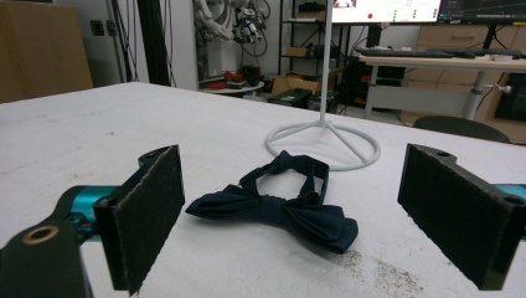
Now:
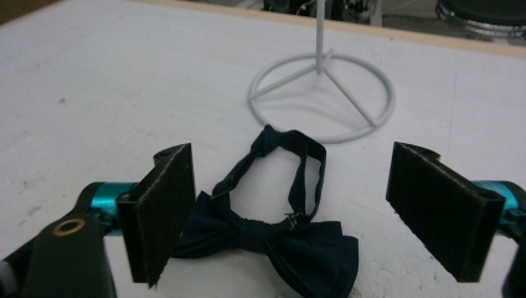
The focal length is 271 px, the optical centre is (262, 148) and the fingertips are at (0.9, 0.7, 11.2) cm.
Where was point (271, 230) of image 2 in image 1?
[288, 201]
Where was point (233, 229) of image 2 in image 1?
[257, 198]
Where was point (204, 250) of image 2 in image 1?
[231, 213]
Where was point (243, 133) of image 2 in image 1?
[261, 161]
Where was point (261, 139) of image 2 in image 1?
[277, 160]
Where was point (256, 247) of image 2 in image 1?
[275, 213]
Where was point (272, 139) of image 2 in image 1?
[286, 159]
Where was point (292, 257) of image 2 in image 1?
[305, 220]
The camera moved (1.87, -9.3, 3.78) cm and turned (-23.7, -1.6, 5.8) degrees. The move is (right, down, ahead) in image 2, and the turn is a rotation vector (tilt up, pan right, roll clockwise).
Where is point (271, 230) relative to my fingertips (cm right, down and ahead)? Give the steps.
Match in image 1: (288, 201)
Lens distortion: small
With the camera's turn undone = (288, 201) rotated by (23.7, 1.6, -5.8) degrees = (295, 84)
Shift in y = 84 - 230 = -146 px
Pixels from centre = 84 - 148 = -64 px
Depth = (focal length * move down - pixels from centre * move ahead) / shift = (271 * (-9.3) - (-64) * 3.78) / (-146) = (-2520.3 - (-241.92)) / (-146) = -2278.38 / (-146) = 15.6 cm
Right of the camera = (x - centre x) * depth / focal length = (271 - 262) * 15.6 / 271 = 0.5 cm
Down from the camera = (y - centre y) * depth / focal length = (230 - 148) * 15.6 / 271 = 4.7 cm
From the fingertips = (right, down, depth) - fingertips = (0.5, 4.7, 15.6) - (0.9, 0.7, 11.2) = (-0.4, 4.0, 4.4) cm
Between the fingers? no
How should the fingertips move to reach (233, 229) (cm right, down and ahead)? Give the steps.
Match in image 1: (257, 198)
Lens distortion: small
With the camera's turn undone = (257, 198) rotated by (23.7, 1.6, -5.8) degrees = (264, 84)
Shift in y = 84 - 229 = -145 px
Pixels from centre = 84 - 148 = -64 px
Depth = (focal length * move down - pixels from centre * move ahead) / shift = (271 * (-9.3) - (-64) * 3.78) / (-145) = (-2520.3 - (-241.92)) / (-145) = -2278.38 / (-145) = 15.7 cm
Right of the camera = (x - centre x) * depth / focal length = (233 - 262) * 15.7 / 271 = -1.7 cm
Down from the camera = (y - centre y) * depth / focal length = (229 - 148) * 15.7 / 271 = 4.7 cm
From the fingertips = (right, down, depth) - fingertips = (-1.7, 4.7, 15.7) - (0.9, 0.7, 11.2) = (-2.6, 4.0, 4.5) cm
Between the fingers? no
